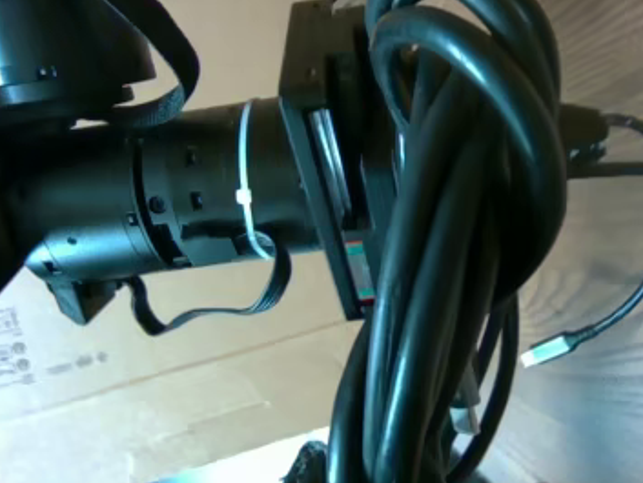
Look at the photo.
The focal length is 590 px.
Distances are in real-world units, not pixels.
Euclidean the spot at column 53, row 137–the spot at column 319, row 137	9.8cm
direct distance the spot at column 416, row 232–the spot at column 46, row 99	14.8cm
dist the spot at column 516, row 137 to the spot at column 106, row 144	15.7cm
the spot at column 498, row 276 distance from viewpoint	9.4cm
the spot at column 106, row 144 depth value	20.5cm
